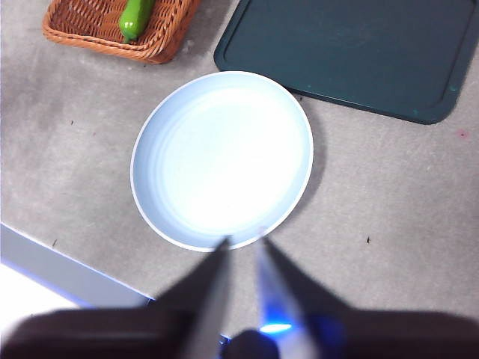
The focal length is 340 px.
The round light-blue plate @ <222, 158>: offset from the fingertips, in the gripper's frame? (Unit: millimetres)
Left: 26 millimetres, down: 44 millimetres, forward: 256 millimetres.

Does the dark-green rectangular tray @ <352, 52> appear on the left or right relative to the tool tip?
Right.

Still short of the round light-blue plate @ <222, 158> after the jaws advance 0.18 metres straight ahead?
Yes.

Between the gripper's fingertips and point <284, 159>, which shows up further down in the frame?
The gripper's fingertips.

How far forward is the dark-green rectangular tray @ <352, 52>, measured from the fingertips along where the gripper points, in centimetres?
~29.0 centimetres.

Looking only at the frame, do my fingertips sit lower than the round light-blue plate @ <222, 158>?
Yes.

